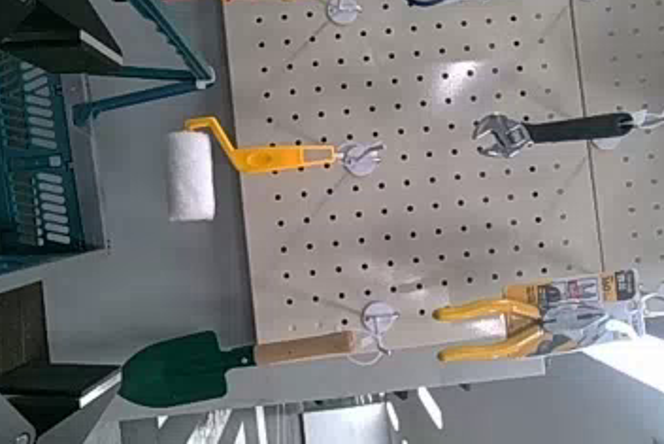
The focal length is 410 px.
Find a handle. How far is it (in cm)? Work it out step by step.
Location: (602, 127)
Edges: (529, 133), (633, 123)
Size in pixels = √((633 - 529)² + (133 - 123)²) = 104 px
Actual size ≈ 9.1 cm
Distance from the camera = focal length · actual size / size in pixels = 410 · 9.1 / 104 = 35.9 cm
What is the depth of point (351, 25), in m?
0.459
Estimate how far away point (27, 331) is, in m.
0.471
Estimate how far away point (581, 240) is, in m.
0.458
